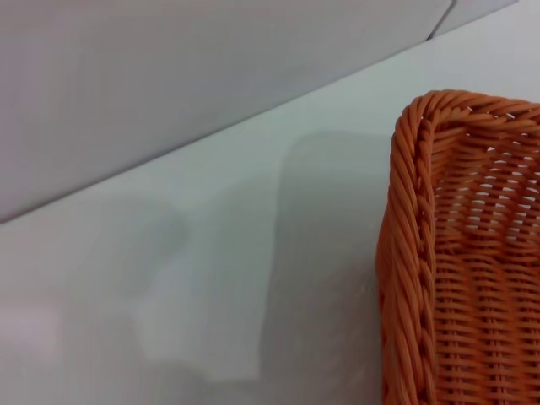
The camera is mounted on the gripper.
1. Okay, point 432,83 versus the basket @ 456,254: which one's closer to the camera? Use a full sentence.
Between the basket @ 456,254 and point 432,83, the nearer to the camera turns out to be the basket @ 456,254.
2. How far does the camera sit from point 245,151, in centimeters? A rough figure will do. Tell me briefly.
The distance from the camera to point 245,151 is 30cm.
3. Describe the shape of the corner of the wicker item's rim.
The corner of the rim is rounded.
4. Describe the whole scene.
An orange-brown wicker basket sits at the right edge on a plain pale surface, with only part of it in view. Soft shadows fall across the surface, and a plain light-grey panel runs along the top left.
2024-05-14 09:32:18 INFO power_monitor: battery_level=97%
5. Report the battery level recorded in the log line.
The recorded battery level is 97%.
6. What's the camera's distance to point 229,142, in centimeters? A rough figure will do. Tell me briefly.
Point 229,142 is at a depth of 30cm.
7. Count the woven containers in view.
There is one woven container in view.
